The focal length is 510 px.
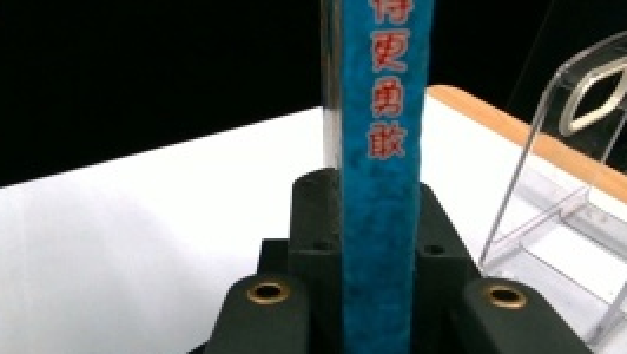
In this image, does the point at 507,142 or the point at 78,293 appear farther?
the point at 507,142

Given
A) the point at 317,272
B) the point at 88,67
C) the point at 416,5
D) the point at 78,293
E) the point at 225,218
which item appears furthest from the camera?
the point at 88,67

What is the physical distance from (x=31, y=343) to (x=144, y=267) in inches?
2.95

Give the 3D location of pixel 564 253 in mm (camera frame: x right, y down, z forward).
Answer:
(178, 54, 359)

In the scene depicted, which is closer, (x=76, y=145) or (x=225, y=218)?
(x=225, y=218)

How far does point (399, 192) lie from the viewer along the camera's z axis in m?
0.065

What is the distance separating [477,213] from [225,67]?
801mm

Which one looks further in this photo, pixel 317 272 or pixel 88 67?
pixel 88 67

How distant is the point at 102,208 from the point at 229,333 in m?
0.328

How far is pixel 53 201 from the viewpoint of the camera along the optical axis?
1.188ft

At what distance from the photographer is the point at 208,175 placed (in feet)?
1.328

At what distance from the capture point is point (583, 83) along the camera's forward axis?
281 millimetres

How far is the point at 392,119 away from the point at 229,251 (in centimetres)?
28.8

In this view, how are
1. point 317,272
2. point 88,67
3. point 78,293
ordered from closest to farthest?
1. point 317,272
2. point 78,293
3. point 88,67

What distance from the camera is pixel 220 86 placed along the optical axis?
110.5 cm

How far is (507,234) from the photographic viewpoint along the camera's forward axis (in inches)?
13.00

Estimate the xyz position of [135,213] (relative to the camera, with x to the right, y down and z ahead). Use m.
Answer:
(-0.125, 0.026, 0.360)

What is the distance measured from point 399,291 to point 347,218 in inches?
0.51

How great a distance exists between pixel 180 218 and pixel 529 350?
12.68 inches

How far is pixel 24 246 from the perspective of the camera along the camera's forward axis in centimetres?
32.4

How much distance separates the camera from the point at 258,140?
1.493 feet

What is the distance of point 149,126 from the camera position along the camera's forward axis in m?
1.102

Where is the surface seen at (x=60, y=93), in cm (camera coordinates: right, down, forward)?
(-49.3, -16.2, 100.2)
